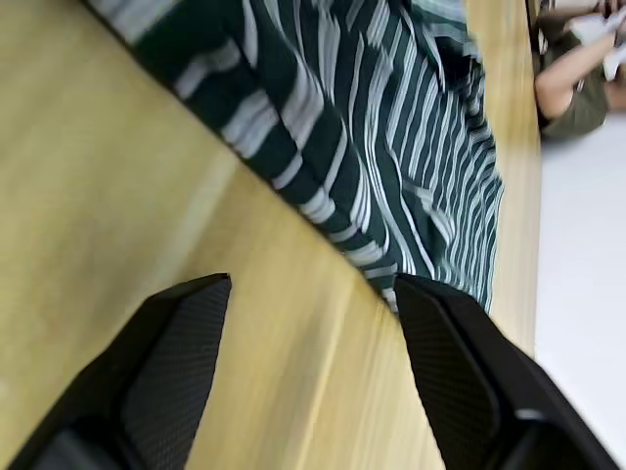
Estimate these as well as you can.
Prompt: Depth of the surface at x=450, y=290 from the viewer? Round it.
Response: Maybe 3in.

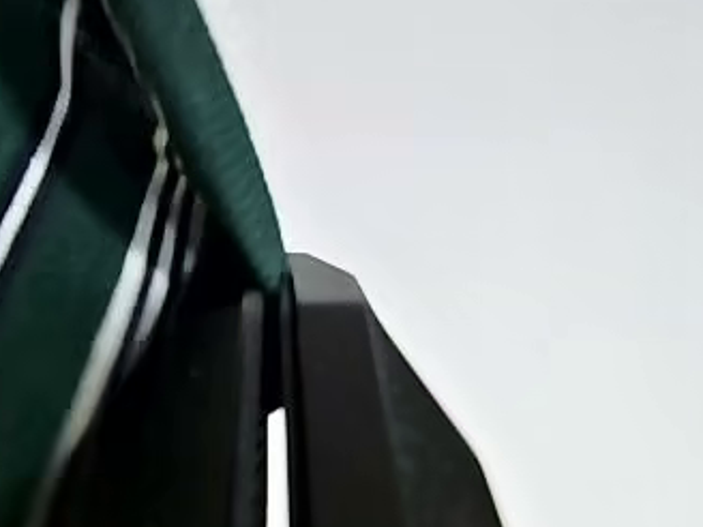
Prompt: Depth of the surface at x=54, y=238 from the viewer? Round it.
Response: Maybe 3in.

